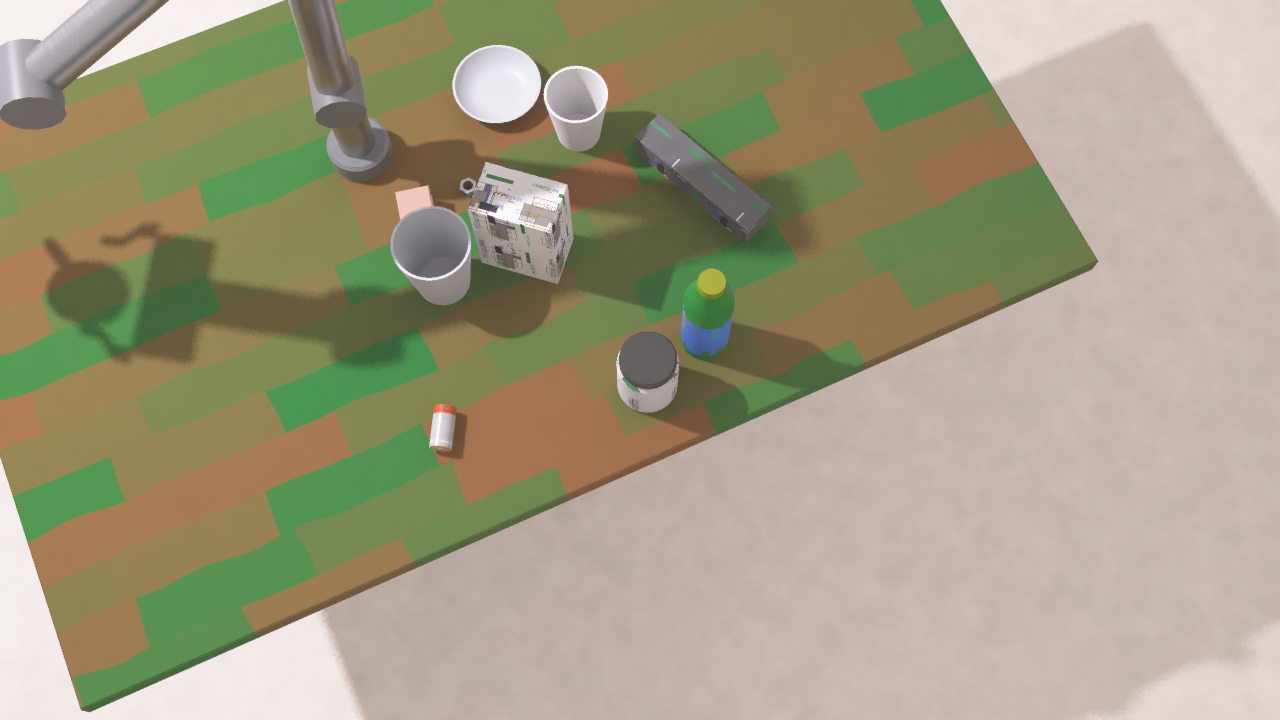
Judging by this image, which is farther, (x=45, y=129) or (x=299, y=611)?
(x=45, y=129)

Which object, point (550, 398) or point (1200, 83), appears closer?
point (550, 398)

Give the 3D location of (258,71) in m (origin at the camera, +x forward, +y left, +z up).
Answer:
(1.786, 0.485, 0.366)

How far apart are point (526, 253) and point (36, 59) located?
1.838 ft

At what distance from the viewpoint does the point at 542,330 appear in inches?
65.91

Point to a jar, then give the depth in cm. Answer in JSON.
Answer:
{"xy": [647, 371], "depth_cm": 155.3}

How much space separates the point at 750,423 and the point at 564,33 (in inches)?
35.12

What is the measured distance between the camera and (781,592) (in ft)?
7.76

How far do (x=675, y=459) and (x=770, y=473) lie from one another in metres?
0.17

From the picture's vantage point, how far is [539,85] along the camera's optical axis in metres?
1.75

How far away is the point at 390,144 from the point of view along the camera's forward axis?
5.674 feet

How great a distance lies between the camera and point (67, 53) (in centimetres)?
129.4

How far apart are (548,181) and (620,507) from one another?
3.145 ft

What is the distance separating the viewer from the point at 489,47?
1771 millimetres

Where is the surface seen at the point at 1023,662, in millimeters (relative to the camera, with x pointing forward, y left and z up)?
(2329, -635, -501)

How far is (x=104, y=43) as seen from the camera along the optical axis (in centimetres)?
129.7

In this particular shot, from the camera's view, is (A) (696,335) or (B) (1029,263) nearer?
(A) (696,335)

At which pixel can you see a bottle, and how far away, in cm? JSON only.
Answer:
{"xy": [707, 315], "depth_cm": 153.6}

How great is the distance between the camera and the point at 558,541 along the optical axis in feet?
7.85
